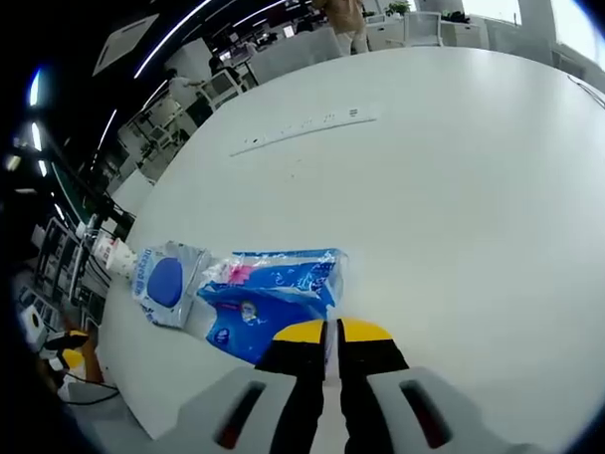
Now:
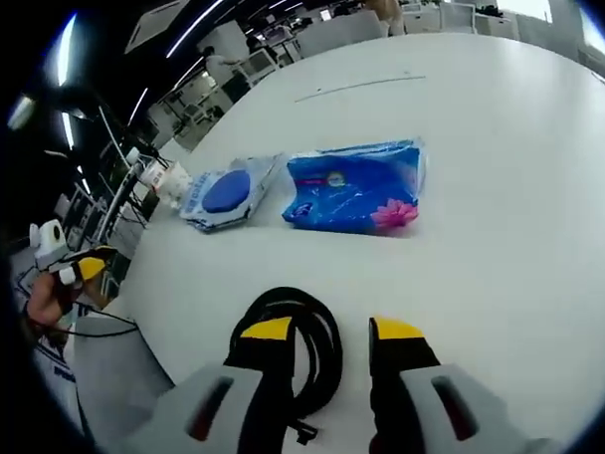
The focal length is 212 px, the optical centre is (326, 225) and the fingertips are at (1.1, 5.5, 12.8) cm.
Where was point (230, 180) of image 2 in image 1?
[166, 269]
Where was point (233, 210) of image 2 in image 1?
[171, 309]
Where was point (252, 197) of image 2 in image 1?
[183, 300]
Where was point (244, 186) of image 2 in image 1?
[177, 282]
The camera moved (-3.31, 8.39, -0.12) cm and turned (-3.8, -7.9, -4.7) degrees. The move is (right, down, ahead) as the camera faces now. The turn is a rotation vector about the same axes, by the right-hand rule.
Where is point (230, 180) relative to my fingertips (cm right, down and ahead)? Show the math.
Match in image 1: (166, 269)
Lens distortion: too large to triangulate
Depth by eye ≈ 30.0 cm
Right of the camera ≈ -14.9 cm
Down from the camera ≈ -7.0 cm
Offset = (right, down, depth) − fingertips = (-14.9, -7.0, 30.0) − (1.1, 5.5, 12.8) = (-16.0, -12.5, 17.2) cm
Would closing now pinch that exact spot? no
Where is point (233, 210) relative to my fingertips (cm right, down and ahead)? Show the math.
Match in image 1: (171, 309)
Lens distortion: too large to triangulate
Depth by eye ≈ 25.4 cm
Right of the camera ≈ -12.0 cm
Down from the camera ≈ -2.0 cm
Offset = (right, down, depth) − fingertips = (-12.0, -2.0, 25.4) − (1.1, 5.5, 12.8) = (-13.1, -7.5, 12.6) cm
Would closing now pinch that exact spot? no
